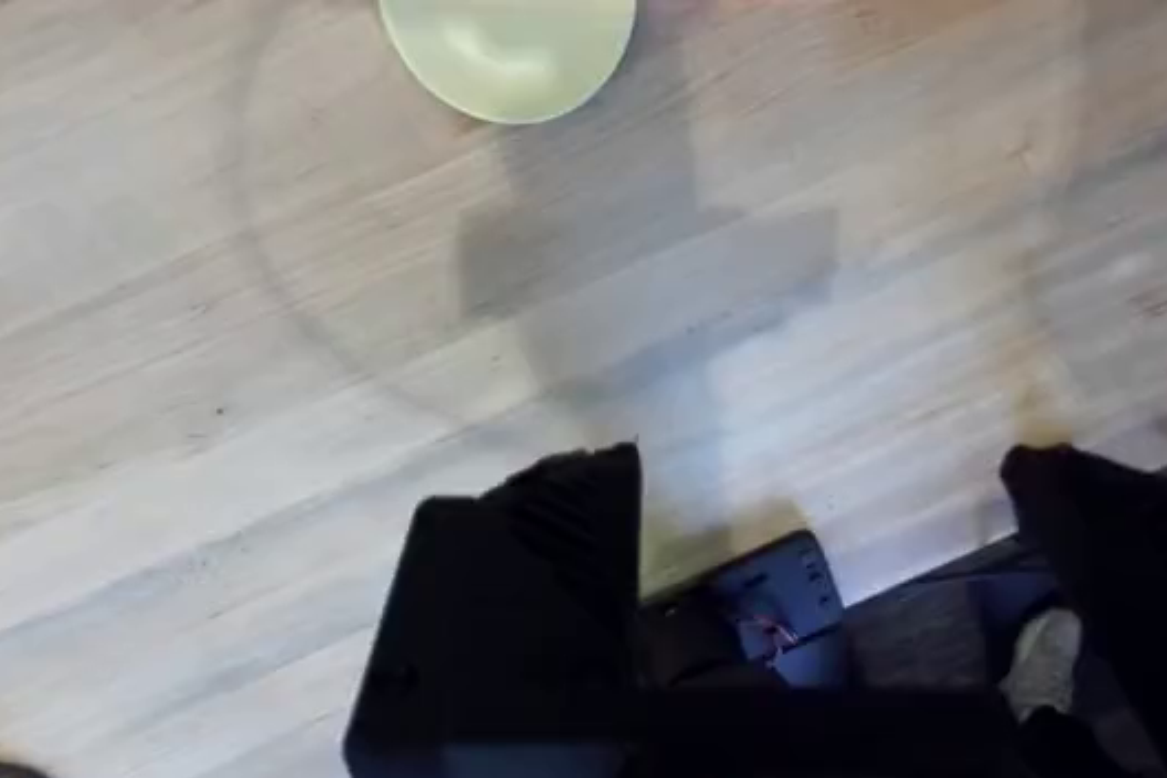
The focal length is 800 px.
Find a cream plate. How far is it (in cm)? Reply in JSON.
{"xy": [509, 51], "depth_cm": 37.6}
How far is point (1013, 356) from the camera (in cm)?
48.0
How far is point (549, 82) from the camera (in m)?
0.381
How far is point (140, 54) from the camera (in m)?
0.356
